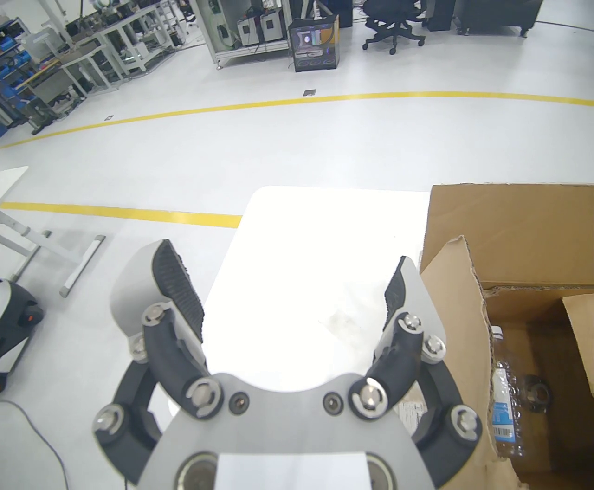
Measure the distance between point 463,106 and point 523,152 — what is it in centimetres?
60.0

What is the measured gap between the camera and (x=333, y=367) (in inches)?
15.36

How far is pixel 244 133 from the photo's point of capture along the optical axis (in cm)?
192.4

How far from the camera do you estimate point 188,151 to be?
1.95m

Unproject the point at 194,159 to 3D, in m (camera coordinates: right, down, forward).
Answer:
(-0.805, -0.748, 1.864)

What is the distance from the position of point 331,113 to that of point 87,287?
2210 mm

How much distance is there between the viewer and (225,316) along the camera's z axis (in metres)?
0.47

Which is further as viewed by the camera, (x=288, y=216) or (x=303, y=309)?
(x=288, y=216)

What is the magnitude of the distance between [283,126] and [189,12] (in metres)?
5.46

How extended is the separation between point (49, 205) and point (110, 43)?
10.196 feet

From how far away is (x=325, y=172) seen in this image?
4.954 feet

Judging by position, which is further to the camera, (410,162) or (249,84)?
(249,84)

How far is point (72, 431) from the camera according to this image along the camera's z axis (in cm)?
92.8

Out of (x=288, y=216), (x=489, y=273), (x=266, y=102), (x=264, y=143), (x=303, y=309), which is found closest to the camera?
(x=489, y=273)

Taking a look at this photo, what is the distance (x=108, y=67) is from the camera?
3.41m

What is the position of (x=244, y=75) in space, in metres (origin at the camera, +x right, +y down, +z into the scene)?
(-0.539, -2.057, 2.580)

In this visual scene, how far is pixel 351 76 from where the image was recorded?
7.018 ft

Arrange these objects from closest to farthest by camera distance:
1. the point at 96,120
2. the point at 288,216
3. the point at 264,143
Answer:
the point at 288,216
the point at 264,143
the point at 96,120

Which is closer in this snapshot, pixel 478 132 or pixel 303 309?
pixel 303 309

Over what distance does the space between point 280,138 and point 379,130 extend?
0.77 metres

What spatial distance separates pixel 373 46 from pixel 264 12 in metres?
1.32

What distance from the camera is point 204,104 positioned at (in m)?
2.38

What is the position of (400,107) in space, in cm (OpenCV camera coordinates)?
(90.4, -112.9, 174.0)
